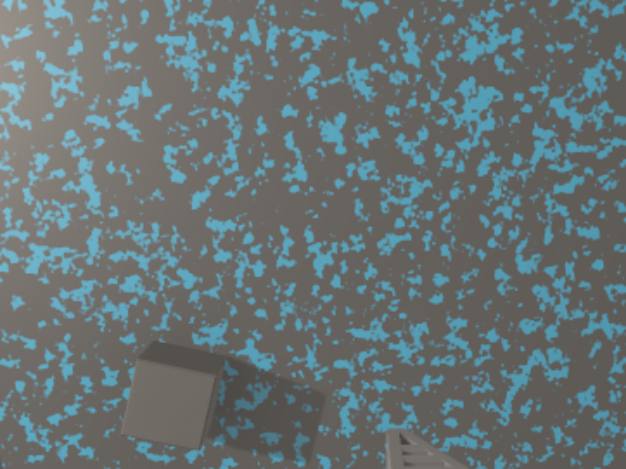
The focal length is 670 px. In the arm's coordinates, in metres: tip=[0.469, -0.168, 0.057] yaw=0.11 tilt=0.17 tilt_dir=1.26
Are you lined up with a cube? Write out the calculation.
Cube: pixel (173, 395)
Going straight down, the gripper lands at: (246, 327)
Offset right in the picture ≈ -0.024 m
Offset up in the picture ≈ -0.019 m
Picture right, in the arm's axes = (cos(yaw), sin(yaw)) = (cos(0.11), sin(0.11)) = (0.994, 0.110)
Picture up, in the arm's axes = (-sin(yaw), cos(yaw)) = (-0.110, 0.994)
Move = offset right · picture right + offset up · picture up = -0.024 · (0.994, 0.110) + (-0.019) · (-0.110, 0.994) = (-0.022, -0.022) m
New position = tip + move = (0.469, -0.168) + (-0.022, -0.022) = (0.447, -0.190) m
Distance to move = √((-0.022)² + (-0.022)²) = 0.031 m
Lined up (within 0.02 m)? 0.031 ≥ 0.02, so no
